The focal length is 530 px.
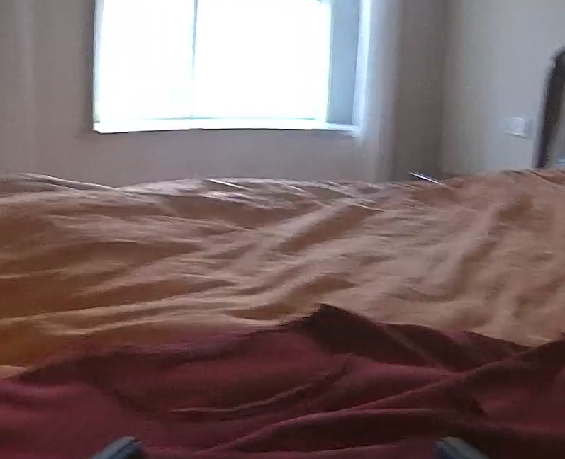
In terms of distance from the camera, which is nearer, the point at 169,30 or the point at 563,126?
the point at 563,126

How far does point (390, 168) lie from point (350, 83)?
72.7 cm

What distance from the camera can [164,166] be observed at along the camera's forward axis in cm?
261.6

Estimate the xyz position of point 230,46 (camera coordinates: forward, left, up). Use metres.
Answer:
(3.210, 0.323, 1.165)

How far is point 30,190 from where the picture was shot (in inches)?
25.90

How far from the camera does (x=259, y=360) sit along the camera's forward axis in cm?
33.8

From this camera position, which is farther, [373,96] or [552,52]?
[373,96]

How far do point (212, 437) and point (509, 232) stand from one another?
55.7 centimetres

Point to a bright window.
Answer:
(220, 14)

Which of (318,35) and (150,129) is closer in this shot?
(150,129)

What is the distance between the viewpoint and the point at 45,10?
2312 millimetres

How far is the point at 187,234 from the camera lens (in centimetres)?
60.4

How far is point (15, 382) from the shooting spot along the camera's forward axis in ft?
1.005

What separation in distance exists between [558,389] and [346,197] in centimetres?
58.1

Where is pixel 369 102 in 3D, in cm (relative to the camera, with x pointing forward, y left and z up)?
(276.0, -45.7, 68.7)

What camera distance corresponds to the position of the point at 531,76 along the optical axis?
2131 millimetres

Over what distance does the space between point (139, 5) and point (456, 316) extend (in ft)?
10.338

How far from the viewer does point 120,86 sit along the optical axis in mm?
2983

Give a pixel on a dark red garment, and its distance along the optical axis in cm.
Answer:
[256, 432], 25.9 cm

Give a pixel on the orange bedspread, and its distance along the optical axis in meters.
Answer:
(213, 255), 0.557 meters
